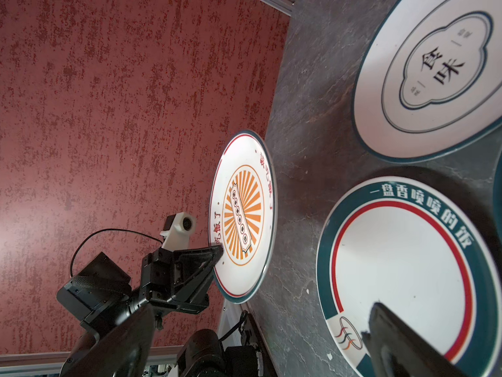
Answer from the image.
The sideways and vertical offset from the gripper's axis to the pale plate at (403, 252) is 5.4 in right and 2.1 in down.
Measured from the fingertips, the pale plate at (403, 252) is 7.0 in away.
